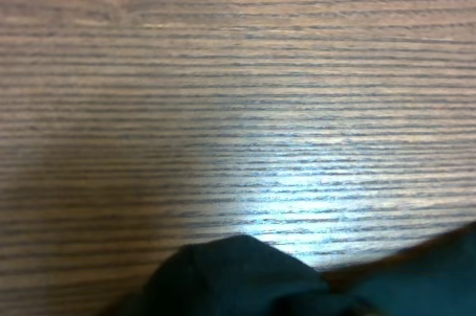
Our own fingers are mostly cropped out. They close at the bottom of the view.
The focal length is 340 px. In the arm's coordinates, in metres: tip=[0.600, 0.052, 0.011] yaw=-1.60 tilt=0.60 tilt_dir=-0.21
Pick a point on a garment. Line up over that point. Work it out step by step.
Garment: at (238, 313)
Spot straight below the gripper: (244, 309)
Gap right in the picture ≈ -0.001 m
Gap up in the picture ≈ -0.001 m
Picture right, in the arm's axes = (cos(yaw), sin(yaw)) = (cos(-1.60), sin(-1.60)) = (-0.029, -1.000)
Picture up, in the arm's axes = (-sin(yaw), cos(yaw)) = (1.000, -0.029)
Move = gap right × picture right + gap up × picture up = -0.001 × (-0.029, -1.000) + (-0.001) × (1.000, -0.029) = (-0.001, 0.001) m
New position = tip + move = (0.600, 0.052) + (-0.001, 0.001) = (0.599, 0.053) m
Length of the move = √((-0.001)² + 0.001²) = 0.001 m
Lined up already (within 0.02 m)? 0.001 < 0.02, so yes
